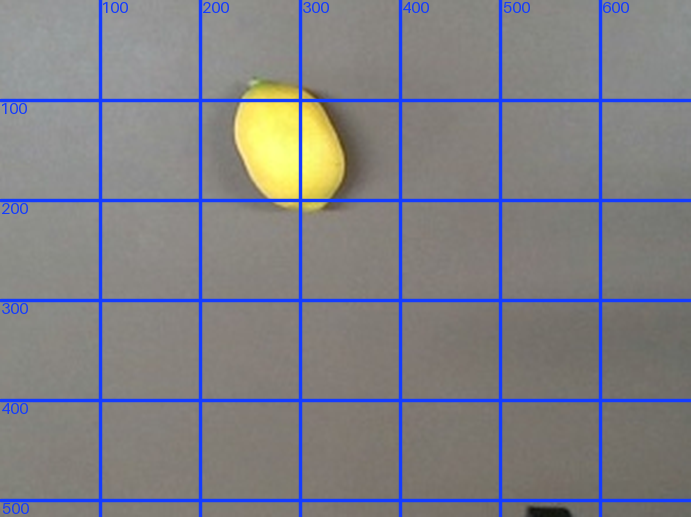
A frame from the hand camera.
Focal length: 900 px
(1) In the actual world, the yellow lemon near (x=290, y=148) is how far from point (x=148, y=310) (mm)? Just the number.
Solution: 166
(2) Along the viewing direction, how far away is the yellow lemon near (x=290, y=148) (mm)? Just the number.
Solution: 553
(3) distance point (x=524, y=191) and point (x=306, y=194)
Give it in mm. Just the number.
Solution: 155
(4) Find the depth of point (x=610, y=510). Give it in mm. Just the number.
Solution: 652
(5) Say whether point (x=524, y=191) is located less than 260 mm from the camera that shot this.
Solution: No.
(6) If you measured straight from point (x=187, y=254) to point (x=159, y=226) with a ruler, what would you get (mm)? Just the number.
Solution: 27
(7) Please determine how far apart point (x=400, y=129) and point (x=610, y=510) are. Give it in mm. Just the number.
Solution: 307
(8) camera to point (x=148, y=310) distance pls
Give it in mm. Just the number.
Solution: 630
